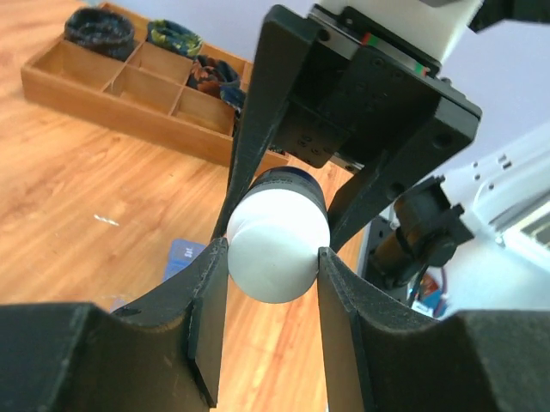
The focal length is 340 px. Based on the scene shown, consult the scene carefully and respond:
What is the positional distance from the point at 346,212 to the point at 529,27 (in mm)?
578

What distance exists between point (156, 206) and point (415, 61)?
1.105 feet

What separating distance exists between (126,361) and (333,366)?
0.060 meters

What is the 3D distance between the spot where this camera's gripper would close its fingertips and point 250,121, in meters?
0.062

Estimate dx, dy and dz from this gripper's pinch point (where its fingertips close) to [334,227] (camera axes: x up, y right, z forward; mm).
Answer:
(9, 30, 31)

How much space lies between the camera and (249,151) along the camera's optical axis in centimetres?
16.6

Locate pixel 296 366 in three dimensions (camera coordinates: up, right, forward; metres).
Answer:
(-0.164, 0.017, 0.346)

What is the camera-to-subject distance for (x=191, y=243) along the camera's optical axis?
0.362 meters

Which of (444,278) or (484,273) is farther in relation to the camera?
(484,273)

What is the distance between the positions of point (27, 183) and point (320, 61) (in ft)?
1.144

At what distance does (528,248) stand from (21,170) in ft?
2.954

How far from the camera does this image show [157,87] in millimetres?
494

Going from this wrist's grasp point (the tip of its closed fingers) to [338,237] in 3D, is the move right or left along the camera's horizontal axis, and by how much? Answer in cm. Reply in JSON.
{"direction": "right", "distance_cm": 3.2}

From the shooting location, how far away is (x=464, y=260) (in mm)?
599

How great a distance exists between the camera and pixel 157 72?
54.9 cm

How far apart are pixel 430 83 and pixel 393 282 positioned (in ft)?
1.211

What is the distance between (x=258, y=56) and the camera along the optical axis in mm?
140

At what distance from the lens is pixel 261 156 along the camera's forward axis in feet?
0.549

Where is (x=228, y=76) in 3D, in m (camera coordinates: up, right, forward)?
(0.216, -0.085, 0.547)

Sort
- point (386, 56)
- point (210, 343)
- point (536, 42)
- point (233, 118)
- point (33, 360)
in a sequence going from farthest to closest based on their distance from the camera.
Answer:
point (536, 42) → point (233, 118) → point (386, 56) → point (210, 343) → point (33, 360)

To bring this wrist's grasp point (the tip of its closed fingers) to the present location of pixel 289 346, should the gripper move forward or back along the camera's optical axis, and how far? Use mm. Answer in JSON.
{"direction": "forward", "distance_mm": 207}

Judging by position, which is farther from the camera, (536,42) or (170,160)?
(536,42)

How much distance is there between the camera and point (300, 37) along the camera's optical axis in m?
0.130

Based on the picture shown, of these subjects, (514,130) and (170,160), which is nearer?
(170,160)

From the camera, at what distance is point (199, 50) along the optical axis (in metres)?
0.590

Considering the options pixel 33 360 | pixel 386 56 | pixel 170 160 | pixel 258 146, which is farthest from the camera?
pixel 170 160

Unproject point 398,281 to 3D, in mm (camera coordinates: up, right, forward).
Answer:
(-99, 162, 459)
